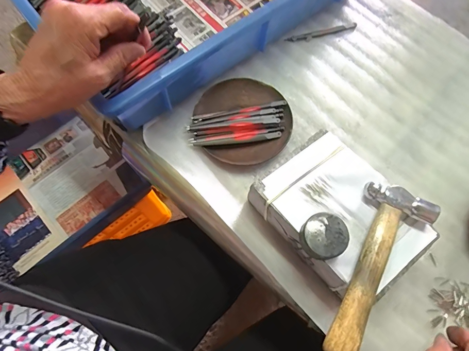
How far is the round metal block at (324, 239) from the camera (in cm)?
26.7
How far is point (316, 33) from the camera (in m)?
0.428
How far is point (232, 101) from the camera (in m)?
0.363
